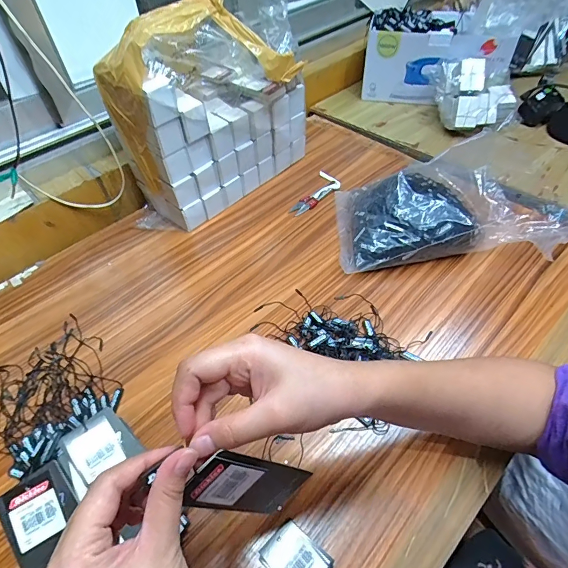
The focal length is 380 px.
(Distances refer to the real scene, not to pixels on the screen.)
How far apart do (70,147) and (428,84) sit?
2.217 ft

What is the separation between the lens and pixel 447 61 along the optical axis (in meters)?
0.721

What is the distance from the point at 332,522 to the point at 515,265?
1.330ft

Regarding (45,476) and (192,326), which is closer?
(45,476)

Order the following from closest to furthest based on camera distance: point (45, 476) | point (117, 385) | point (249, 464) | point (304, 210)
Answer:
point (249, 464) < point (45, 476) < point (117, 385) < point (304, 210)

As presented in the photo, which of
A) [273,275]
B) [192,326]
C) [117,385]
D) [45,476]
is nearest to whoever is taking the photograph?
[45,476]

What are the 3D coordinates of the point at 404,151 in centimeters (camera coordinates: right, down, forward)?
(22.7, -25.0, 70.9)

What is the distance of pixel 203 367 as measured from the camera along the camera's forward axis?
0.217 meters

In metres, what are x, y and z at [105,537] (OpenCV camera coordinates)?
(-0.086, 0.122, 0.180)

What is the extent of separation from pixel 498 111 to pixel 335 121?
305 millimetres

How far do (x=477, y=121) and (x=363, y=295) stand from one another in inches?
17.35

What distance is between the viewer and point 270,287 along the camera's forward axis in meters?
0.515

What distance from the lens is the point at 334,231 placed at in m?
0.578

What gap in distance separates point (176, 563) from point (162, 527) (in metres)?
0.018

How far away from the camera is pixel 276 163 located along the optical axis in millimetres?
661

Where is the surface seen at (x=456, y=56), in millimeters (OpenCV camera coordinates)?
(327, -431, 712)

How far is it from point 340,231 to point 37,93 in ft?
1.565

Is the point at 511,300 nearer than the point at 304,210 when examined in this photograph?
Yes

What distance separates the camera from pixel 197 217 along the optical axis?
1.922ft

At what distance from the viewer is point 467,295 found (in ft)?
1.619

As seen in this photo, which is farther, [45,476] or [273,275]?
[273,275]

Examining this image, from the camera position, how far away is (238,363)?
22.2 cm

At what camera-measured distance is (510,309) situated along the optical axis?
0.474 m
